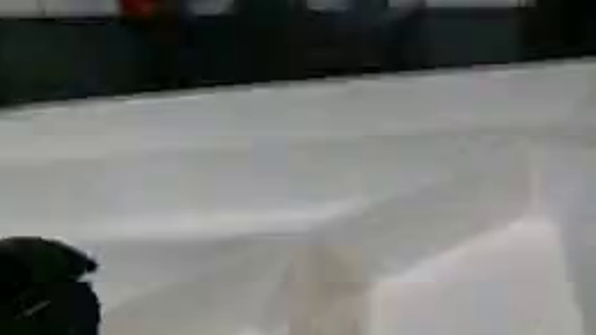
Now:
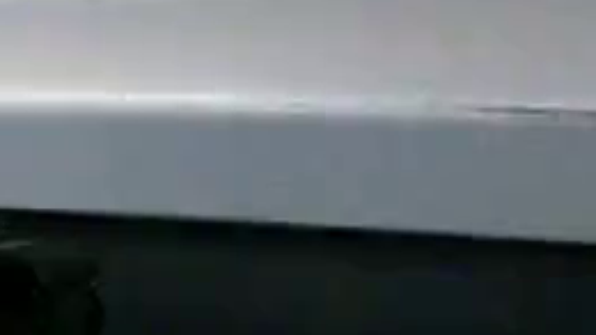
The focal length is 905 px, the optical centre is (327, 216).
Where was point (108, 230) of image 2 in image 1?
out of view
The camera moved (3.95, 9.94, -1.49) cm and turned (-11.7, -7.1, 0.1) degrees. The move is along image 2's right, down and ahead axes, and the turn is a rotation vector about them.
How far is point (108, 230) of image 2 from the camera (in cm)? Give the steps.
Same point in image 1: out of view, so can't triangulate
Depth ≈ 20.6 cm
